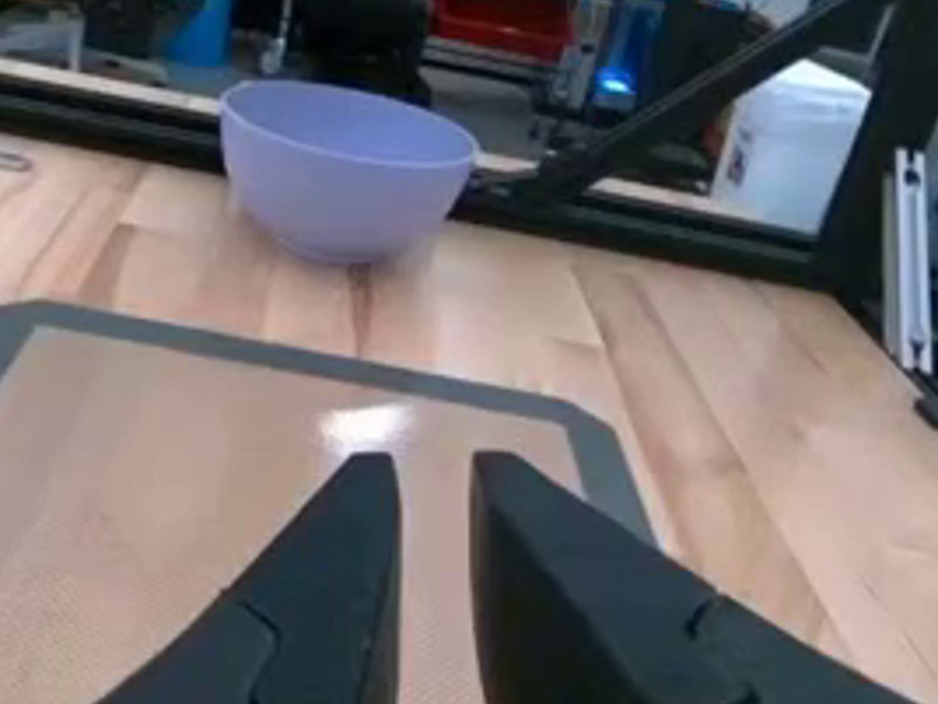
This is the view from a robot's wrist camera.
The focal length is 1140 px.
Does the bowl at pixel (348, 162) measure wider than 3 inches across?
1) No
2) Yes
2) Yes
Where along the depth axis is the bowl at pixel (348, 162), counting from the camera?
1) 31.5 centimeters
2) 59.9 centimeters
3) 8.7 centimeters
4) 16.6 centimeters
2) 59.9 centimeters
